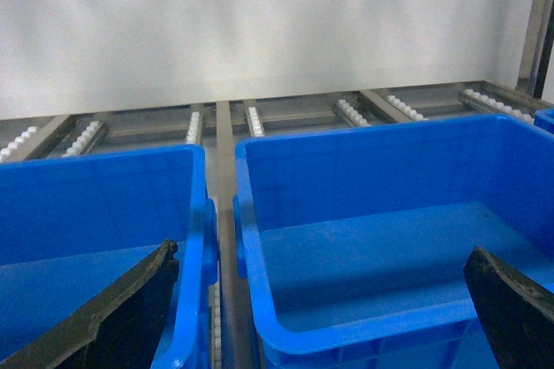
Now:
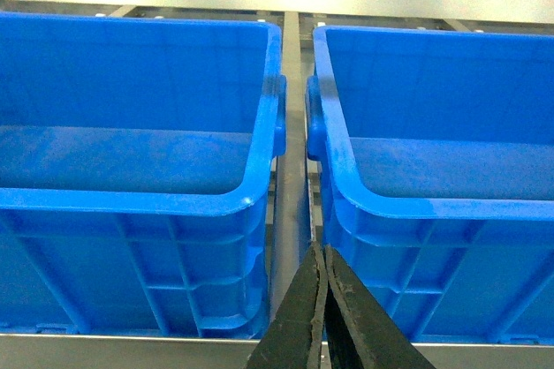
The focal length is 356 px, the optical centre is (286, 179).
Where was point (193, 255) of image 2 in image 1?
out of view
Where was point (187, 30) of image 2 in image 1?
[118, 162]
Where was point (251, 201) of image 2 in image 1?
[180, 363]
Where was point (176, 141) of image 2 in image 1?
[119, 261]
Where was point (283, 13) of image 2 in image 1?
[214, 104]
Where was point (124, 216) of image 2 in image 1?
out of view
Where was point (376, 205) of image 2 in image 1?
[289, 344]
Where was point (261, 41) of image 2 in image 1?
[188, 161]
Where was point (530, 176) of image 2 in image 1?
[448, 237]
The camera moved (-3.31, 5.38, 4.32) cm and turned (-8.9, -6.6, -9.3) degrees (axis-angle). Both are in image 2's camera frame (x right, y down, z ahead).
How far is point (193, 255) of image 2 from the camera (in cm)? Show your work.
Match in image 1: out of view, so can't triangulate
Depth by eye ≈ 21.4 cm
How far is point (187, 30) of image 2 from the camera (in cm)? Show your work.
Match in image 1: (118, 162)
Lens distortion: small
Without the rotation = (118, 162) rotated by (8.9, 6.6, 9.3) degrees = (171, 85)
Shift in y = 85 - 30 = 55 px
Pixels from centre = 85 - 179 = -94 px
Depth = (focal length * move down - pixels from centre * move ahead) / shift = (356 * 5.38 - (-94) * 4.32) / 55 = (1915.28 - (-406.08)) / 55 = 2321.36 / 55 = 42.2 cm
